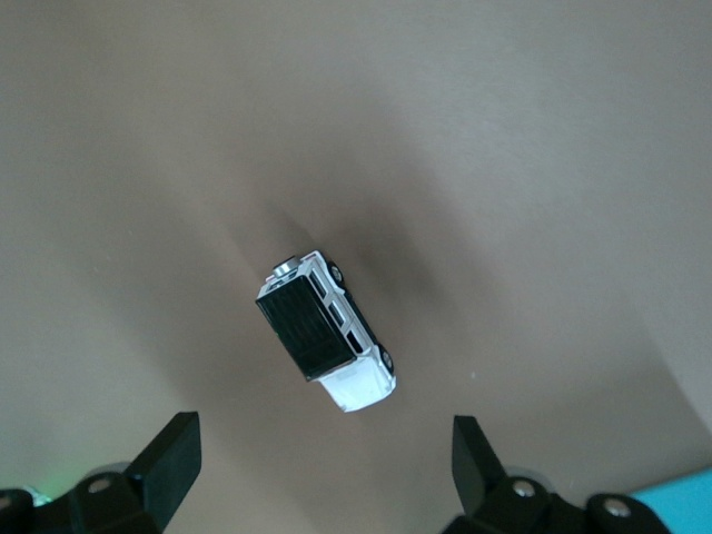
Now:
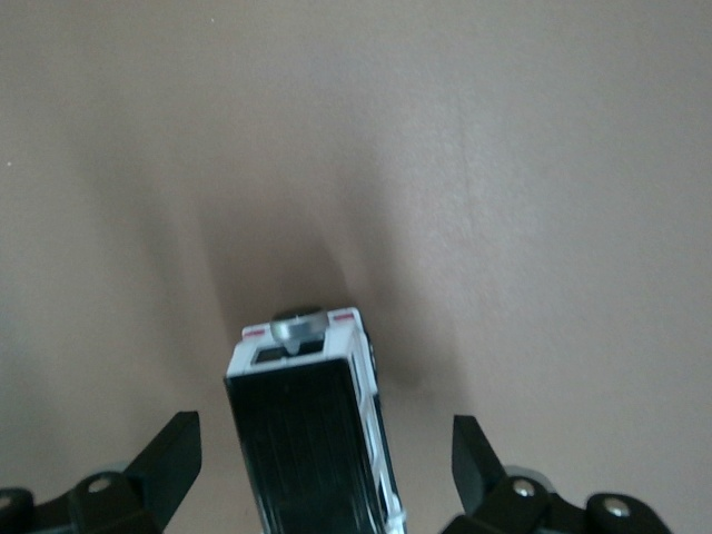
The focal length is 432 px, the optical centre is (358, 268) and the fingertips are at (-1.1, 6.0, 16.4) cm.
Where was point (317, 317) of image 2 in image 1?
[292, 261]
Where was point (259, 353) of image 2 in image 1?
[270, 286]
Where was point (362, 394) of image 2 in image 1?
[325, 291]
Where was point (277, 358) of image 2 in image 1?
[277, 285]
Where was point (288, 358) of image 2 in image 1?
[282, 283]
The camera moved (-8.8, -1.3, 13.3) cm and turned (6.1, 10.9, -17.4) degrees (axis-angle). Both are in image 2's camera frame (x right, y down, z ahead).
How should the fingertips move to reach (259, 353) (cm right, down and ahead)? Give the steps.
In image 1: (270, 286)
Lens distortion: small
Corrected for the turn = (270, 286) rotated by (-6.1, -10.9, 17.4) degrees = (171, 292)
Parallax in x = 171 − 259 = -88 px
Pixels from centre = 171 − 358 = -187 px
Depth = (focal length × move right − pixels from centre × move ahead) / parallax = (432 × (-8.8) − (-187) × 13.3) / (-88) = (-3801.6 − (-2487.1)) / (-88) = -1314.5 / (-88) = 14.9 cm
Right of the camera = (x − centre x) × depth / focal length = (259 − 358) × 14.9 / 432 = -3.4 cm
Down from the camera = (y − centre y) × depth / focal length = (353 − 268) × 14.9 / 432 = 2.9 cm
Offset = (right, down, depth) − fingertips = (-3.4, 2.9, 14.9) − (-1.1, 6.0, 16.4) = (-2.3, -3.1, -1.5) cm
Between the fingers? no
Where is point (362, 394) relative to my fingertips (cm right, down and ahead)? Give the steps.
In image 1: (325, 291)
Lens distortion: small
Corrected for the turn = (325, 291) rotated by (-6.1, -10.9, 17.4) degrees = (228, 314)
Parallax in x = 228 − 362 = -134 px
Pixels from centre = 228 − 358 = -130 px
Depth = (focal length × move right − pixels from centre × move ahead) / parallax = (432 × (-8.8) − (-130) × 13.3) / (-134) = (-3801.6 − (-1729)) / (-134) = -2072.6 / (-134) = 15.5 cm
Right of the camera = (x − centre x) × depth / focal length = (362 − 358) × 15.5 / 432 = 0.1 cm
Down from the camera = (y − centre y) × depth / focal length = (394 − 268) × 15.5 / 432 = 4.5 cm
Offset = (right, down, depth) − fingertips = (0.1, 4.5, 15.5) − (-1.1, 6.0, 16.4) = (1.2, -1.5, -0.9) cm
Between the fingers? maybe
